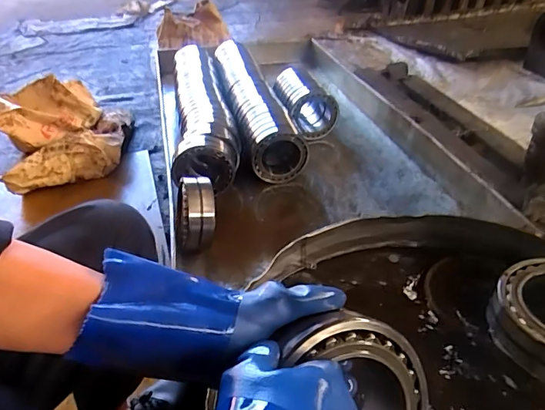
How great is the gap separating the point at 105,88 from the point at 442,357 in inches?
80.22

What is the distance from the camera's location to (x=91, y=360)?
0.339 m

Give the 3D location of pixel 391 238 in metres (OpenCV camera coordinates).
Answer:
(0.194, 0.055, 0.701)

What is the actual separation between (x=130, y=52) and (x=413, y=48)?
5.160 ft

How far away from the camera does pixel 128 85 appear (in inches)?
83.00

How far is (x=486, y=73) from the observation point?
1976 millimetres

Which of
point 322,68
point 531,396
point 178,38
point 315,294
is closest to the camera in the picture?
point 315,294

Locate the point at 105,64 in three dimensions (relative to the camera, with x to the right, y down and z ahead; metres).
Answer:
(-0.950, -0.801, 2.452)

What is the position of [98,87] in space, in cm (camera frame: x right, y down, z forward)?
(-86.5, -58.2, 213.4)

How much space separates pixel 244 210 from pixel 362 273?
0.595 m

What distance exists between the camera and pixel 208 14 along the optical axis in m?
2.179

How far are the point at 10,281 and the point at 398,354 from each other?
12.42 inches

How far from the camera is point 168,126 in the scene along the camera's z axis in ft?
4.965

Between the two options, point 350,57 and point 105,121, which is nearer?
point 105,121

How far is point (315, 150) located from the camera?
1.368m

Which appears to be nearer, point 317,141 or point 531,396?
point 531,396

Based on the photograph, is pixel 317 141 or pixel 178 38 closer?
pixel 317 141

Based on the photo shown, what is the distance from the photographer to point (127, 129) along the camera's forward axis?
1665 mm

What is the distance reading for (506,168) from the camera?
130.3 centimetres

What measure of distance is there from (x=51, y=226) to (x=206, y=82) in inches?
40.45

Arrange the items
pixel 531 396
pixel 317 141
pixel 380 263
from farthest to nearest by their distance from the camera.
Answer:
pixel 317 141, pixel 380 263, pixel 531 396

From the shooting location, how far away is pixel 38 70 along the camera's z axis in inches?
93.76

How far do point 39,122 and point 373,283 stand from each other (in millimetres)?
1311
